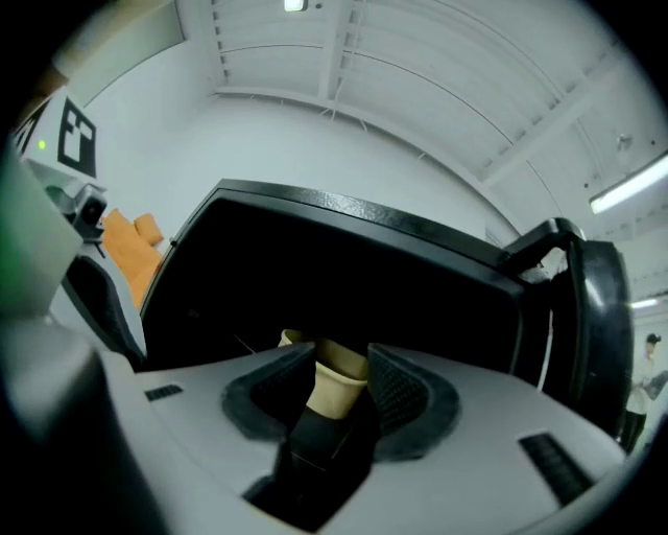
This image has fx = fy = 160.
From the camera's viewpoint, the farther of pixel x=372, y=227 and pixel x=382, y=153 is pixel x=382, y=153.
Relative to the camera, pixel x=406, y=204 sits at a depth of 115 centimeters.
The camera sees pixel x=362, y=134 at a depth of 131 centimeters.
